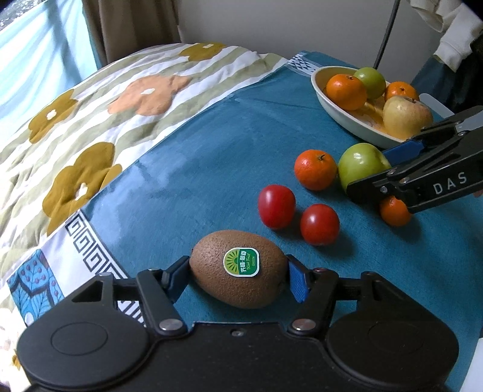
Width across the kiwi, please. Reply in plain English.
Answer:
My estimate is 5.8 cm.
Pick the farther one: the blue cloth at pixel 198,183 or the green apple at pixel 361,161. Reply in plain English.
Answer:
The blue cloth, by depth.
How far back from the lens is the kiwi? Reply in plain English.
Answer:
It's about 12.5 cm away.
